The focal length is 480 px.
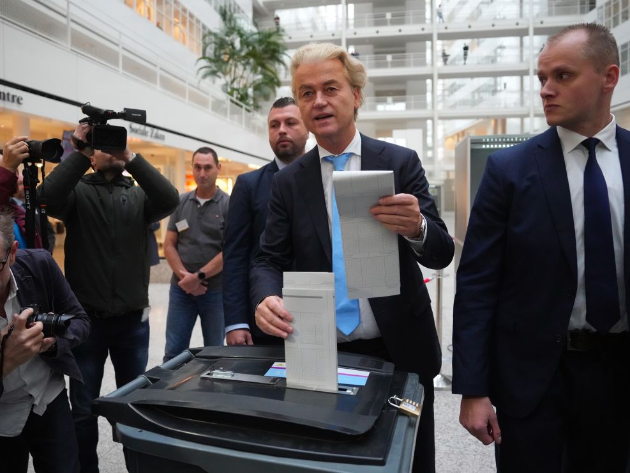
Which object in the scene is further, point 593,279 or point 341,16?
point 341,16

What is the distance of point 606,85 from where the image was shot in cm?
136

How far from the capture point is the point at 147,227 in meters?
2.65

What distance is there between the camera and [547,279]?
1.36 meters

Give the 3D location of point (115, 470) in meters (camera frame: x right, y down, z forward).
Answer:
(-1.08, 1.26, 2.59)

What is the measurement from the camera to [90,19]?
1226 cm

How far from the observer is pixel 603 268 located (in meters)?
1.32

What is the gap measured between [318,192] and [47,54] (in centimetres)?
905

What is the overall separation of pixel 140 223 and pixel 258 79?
71.7 feet

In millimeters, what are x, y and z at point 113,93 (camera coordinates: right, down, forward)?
(-4577, -3237, 10861)

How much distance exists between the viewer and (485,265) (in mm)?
1456

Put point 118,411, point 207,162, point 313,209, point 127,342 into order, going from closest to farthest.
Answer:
1. point 118,411
2. point 313,209
3. point 127,342
4. point 207,162

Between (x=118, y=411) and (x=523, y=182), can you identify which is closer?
(x=118, y=411)

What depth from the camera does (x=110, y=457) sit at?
2711 millimetres

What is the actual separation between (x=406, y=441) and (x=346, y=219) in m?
0.53

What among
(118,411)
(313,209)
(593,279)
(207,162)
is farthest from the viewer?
(207,162)

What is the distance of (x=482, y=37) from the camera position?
2741 centimetres

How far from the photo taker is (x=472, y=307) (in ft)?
4.79

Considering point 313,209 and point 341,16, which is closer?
point 313,209

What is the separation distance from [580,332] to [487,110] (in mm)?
26972

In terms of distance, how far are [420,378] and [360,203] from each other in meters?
0.75

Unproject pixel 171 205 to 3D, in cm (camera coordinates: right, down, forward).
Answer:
(-79, -17, 263)

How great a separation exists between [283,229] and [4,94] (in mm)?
7937
